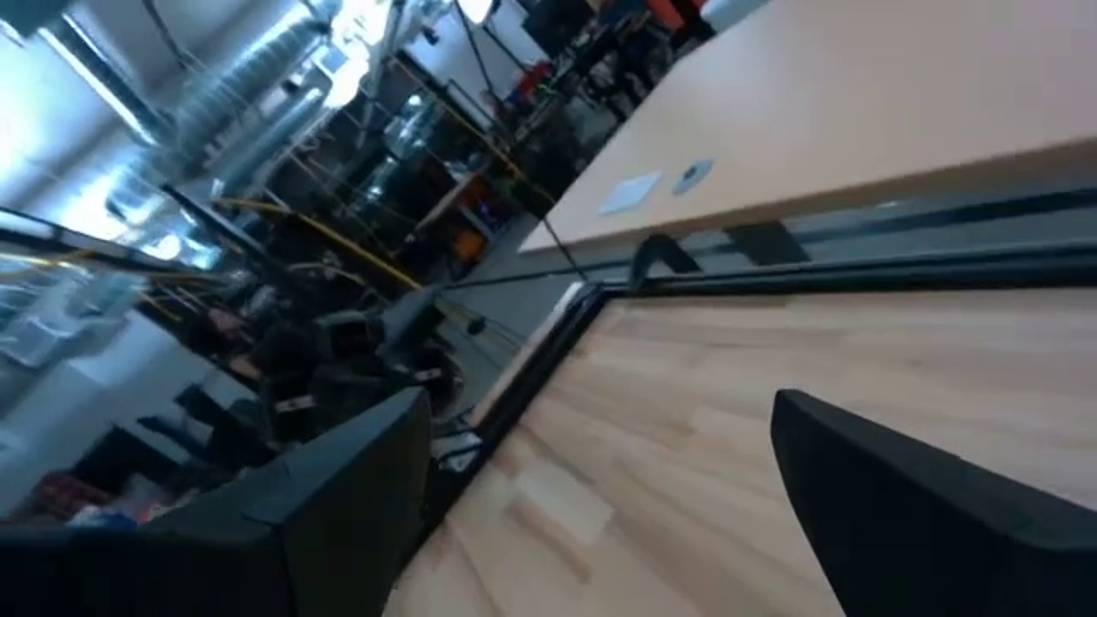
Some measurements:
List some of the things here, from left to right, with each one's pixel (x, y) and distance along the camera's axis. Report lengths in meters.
1. silver ventilation duct: [16, 297], 4.055 m
2. silver ventilation duct: [67, 38], 2.997 m
3. silver ventilation duct: [209, 107], 4.122 m
4. silver ventilation duct: [233, 173], 4.690 m
5. white paper sheet: [631, 192], 1.007 m
6. grey round disc: [698, 170], 0.819 m

